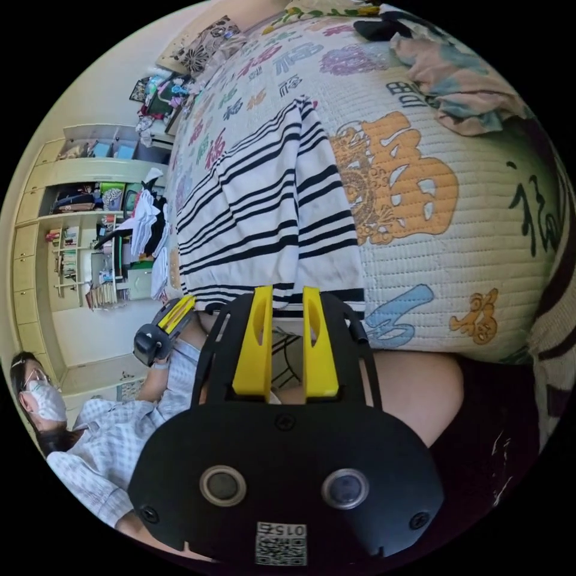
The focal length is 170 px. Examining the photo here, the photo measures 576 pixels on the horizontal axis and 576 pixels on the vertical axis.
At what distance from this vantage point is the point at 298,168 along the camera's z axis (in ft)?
0.602

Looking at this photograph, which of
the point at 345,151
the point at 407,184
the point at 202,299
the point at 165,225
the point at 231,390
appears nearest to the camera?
the point at 231,390

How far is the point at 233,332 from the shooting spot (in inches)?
3.24

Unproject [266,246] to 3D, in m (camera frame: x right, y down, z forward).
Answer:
(-0.029, -0.062, 0.217)

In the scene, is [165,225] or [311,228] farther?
[165,225]

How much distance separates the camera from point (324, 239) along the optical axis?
0.176 meters

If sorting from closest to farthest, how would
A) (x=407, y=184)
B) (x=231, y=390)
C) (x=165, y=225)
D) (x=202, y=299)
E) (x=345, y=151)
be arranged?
(x=231, y=390) → (x=407, y=184) → (x=345, y=151) → (x=202, y=299) → (x=165, y=225)

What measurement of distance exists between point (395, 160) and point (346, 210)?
3.18 inches

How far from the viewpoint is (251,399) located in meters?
0.058

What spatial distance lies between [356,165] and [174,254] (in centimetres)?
66.4

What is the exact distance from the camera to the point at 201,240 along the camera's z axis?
1.172ft

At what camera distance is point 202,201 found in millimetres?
338

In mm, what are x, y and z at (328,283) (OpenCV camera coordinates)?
(43, -10, 180)

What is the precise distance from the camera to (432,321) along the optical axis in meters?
0.121

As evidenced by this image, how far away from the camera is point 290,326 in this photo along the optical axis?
0.738ft

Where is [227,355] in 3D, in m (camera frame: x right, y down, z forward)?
(-0.028, 0.029, 0.072)

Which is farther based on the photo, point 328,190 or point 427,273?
point 328,190

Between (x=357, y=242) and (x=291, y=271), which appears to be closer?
(x=357, y=242)

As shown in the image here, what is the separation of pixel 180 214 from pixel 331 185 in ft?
1.707

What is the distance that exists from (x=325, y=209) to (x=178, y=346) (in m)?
0.516

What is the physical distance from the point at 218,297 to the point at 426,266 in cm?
34.9

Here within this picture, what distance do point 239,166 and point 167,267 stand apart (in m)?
0.628

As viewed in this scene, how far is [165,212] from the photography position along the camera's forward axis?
60.7cm
